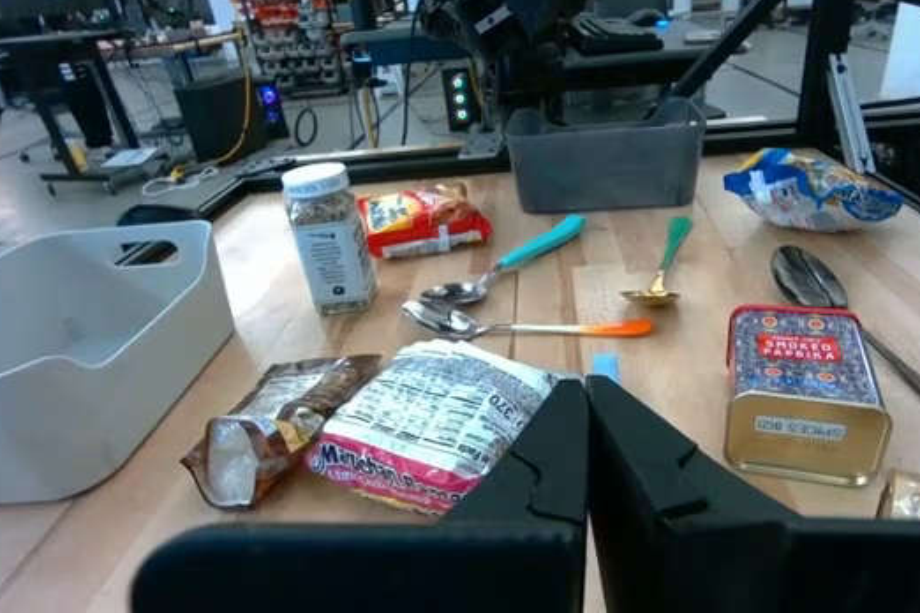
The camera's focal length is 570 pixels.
**Across and up/down, how far is the brown packet near [254, 443] from where the TCP is pointing?**
5.6 inches to the left, then 4.0 inches down.

**If the end effector travels 3 inches straight along where it's pointed, does it stop short of the brown packet near [254, 443]? Reply YES or NO.**
YES.

